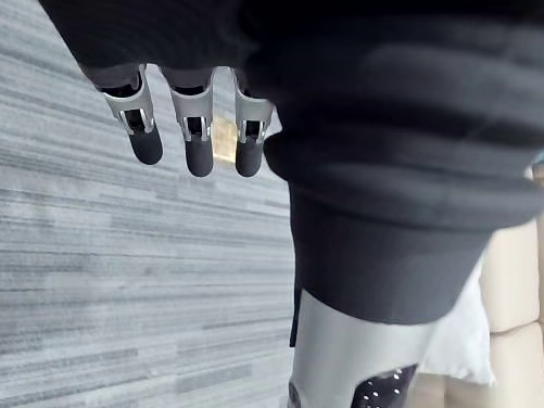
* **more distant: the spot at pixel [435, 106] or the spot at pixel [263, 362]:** the spot at pixel [263, 362]
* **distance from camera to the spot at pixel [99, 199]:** 53.7 cm
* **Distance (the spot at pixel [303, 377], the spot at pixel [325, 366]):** 1.0 cm
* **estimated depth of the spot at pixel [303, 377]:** 7.5 cm
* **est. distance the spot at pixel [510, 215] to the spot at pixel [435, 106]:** 2.8 cm
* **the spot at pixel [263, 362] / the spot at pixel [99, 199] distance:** 50.4 cm
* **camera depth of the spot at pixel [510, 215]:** 6.2 cm
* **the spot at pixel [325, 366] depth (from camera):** 6.7 cm
